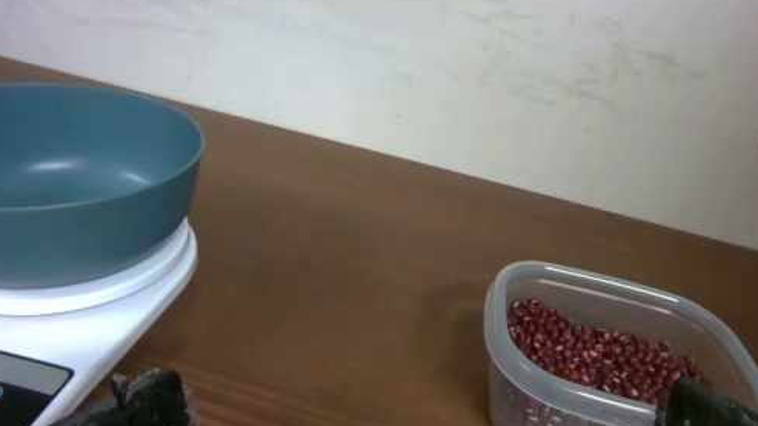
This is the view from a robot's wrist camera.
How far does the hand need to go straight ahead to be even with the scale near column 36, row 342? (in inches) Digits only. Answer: 5.3
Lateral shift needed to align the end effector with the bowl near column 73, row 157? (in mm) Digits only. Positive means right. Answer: -255
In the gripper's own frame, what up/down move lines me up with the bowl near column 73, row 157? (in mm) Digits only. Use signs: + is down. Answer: 37
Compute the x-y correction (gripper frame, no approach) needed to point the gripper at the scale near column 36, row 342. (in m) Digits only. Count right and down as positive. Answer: [-0.207, 0.097]
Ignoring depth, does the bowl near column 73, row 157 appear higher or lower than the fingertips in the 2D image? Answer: higher
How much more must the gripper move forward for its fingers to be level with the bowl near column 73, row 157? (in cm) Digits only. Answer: 26.4
